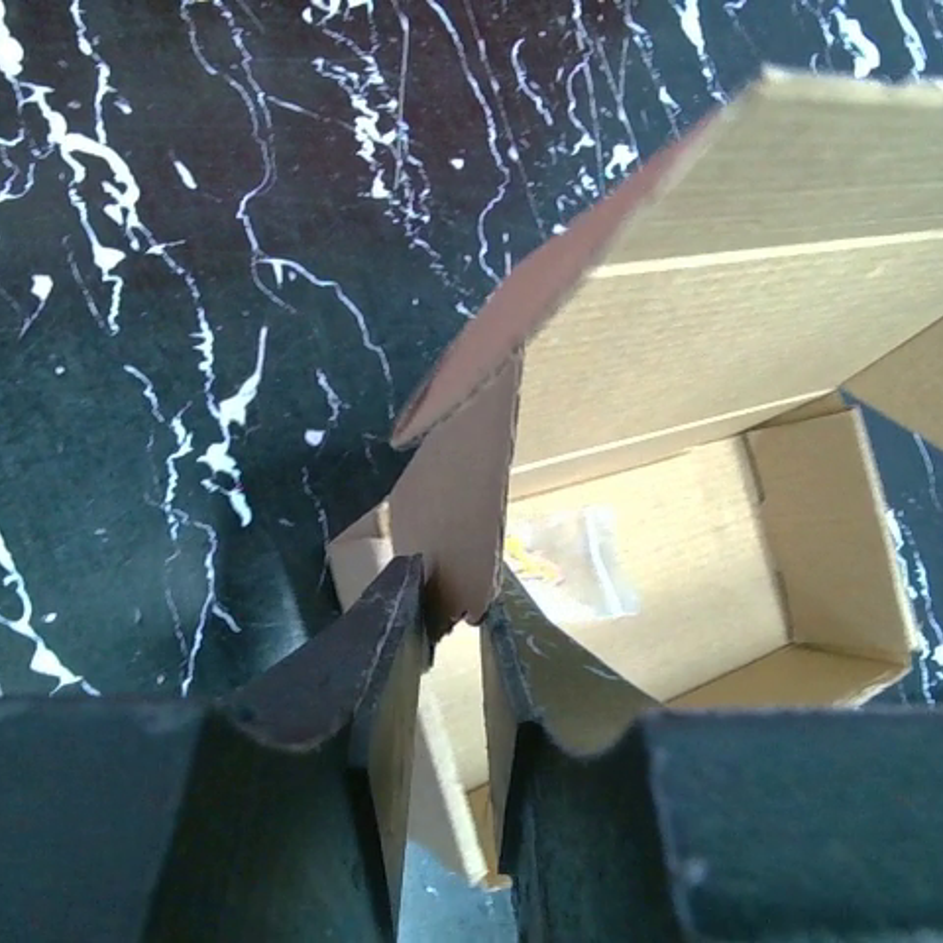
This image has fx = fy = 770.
<question>How much more forward travel do the fingers need to be level with the box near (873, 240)?
a. 2.4 cm b. 4.7 cm</question>
<answer>b</answer>
<question>Is the box positioned to the left or right of the gripper in this frame?
a. right b. left</question>
<answer>a</answer>
